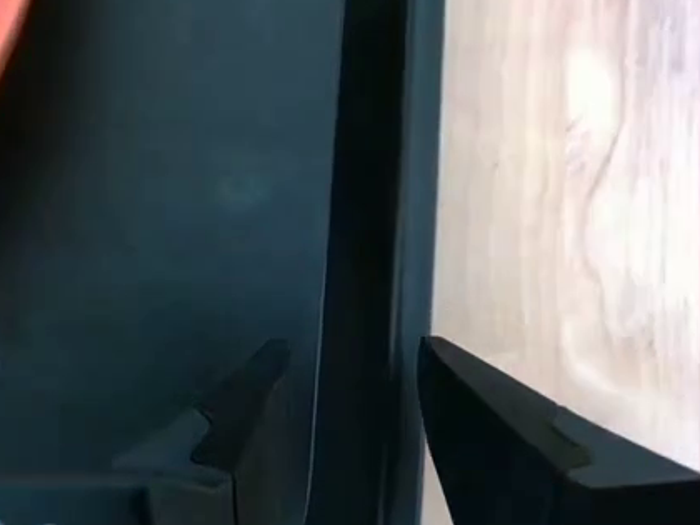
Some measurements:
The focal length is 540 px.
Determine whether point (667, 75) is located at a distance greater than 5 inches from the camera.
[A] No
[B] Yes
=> [B] Yes
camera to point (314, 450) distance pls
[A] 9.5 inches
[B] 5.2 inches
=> [B] 5.2 inches
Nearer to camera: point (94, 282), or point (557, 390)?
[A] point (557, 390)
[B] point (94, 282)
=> [B] point (94, 282)
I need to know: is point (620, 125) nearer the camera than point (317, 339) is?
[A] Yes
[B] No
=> [B] No
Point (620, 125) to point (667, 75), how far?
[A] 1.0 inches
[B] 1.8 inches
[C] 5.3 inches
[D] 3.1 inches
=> [A] 1.0 inches
